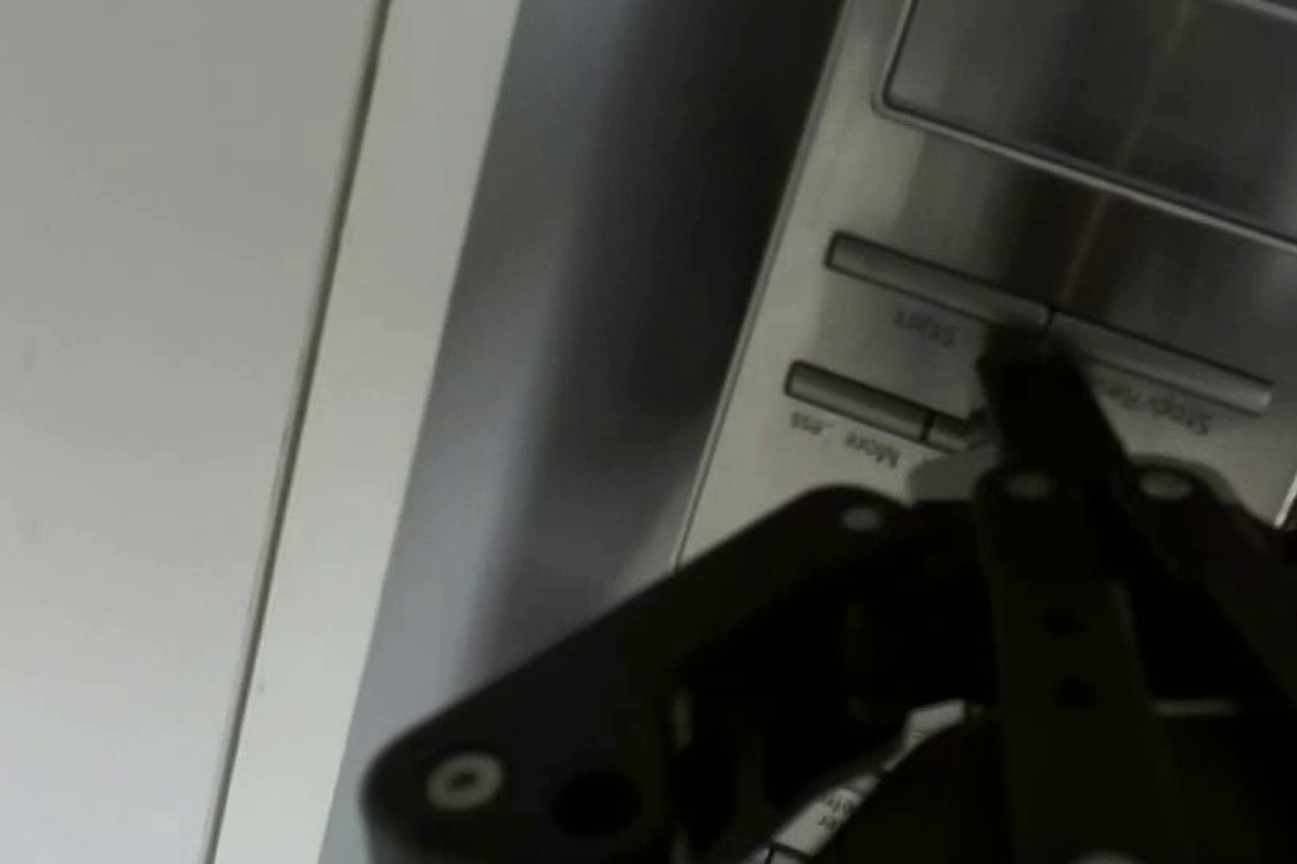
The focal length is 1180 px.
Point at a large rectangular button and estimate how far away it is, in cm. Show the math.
Location: (1122, 351)
Opposite edges: (1051, 327), (1269, 400)
Apparent span = √((1269 - 1051)² + (400 - 327)²) = 230 px
True span ≈ 3.2 cm
Distance from the camera = focal length · true span / apparent span = 1180 · 3.2 / 230 = 16.4 cm
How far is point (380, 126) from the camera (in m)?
0.170
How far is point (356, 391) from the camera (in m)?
0.182
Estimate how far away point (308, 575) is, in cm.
19.2
